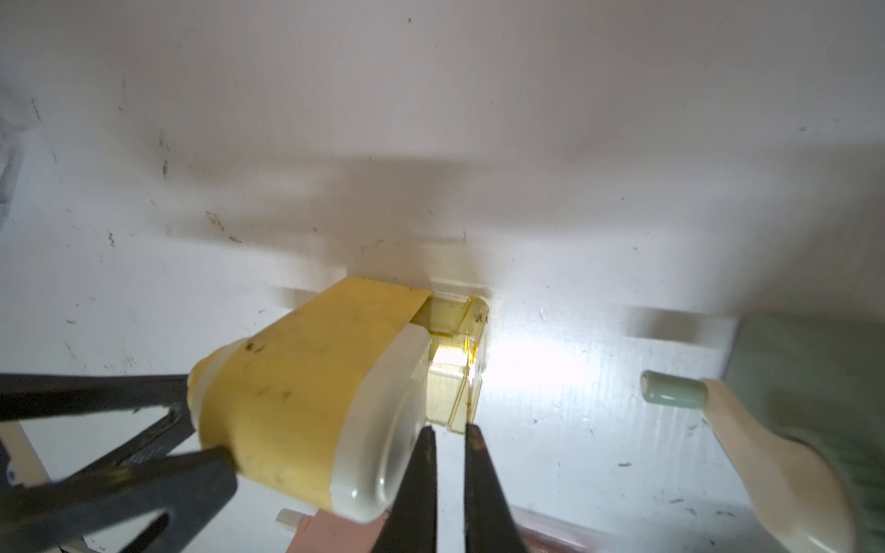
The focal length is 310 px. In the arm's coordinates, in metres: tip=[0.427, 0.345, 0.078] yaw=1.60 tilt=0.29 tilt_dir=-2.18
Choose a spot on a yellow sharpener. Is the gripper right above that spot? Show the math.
Yellow sharpener: pixel (307, 402)
Where the gripper would land: (478, 344)
Offset right in the image ≈ -0.040 m
Offset up in the image ≈ 0.016 m, after correcting for the viewing angle (in raw pixels, the point is below the landing spot)
Image right, in the arm's axes = (cos(yaw), sin(yaw)) = (cos(1.60), sin(1.60)) = (-0.029, 1.000)
Image up, in the arm's axes = (-sin(yaw), cos(yaw)) = (-1.000, -0.029)
Move = offset right × image right + offset up × image up = -0.040 × (-0.029, 1.000) + 0.016 × (-1.000, -0.029) = (-0.015, -0.040) m
New position = tip + move = (0.427, 0.345) + (-0.015, -0.040) = (0.412, 0.305) m
Length of the move = √((-0.015)² + (-0.040)²) = 0.043 m
Lined up (within 0.02 m)? 0.043 ≥ 0.02, so no
